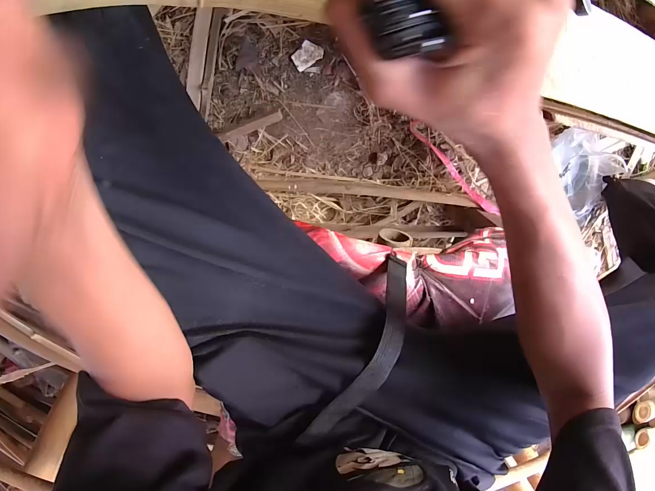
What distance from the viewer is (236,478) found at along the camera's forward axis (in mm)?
220

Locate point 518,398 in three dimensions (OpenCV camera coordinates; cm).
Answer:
(19.8, 16.1, 29.6)

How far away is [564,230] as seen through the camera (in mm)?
173

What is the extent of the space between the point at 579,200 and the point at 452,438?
22.14 inches

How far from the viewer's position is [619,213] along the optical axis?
458mm

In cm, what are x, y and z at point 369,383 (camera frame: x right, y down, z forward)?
(3.7, 12.1, 28.5)

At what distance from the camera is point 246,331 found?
0.273m

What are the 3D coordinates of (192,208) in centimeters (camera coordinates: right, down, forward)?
(-10.0, -2.7, 24.4)

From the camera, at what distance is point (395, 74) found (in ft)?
0.389

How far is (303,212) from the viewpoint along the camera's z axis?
0.598 m

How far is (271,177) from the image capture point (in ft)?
1.900

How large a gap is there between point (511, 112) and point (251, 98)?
502 mm

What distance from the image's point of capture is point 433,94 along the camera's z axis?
0.121 meters

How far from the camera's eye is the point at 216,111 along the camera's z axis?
0.536 m
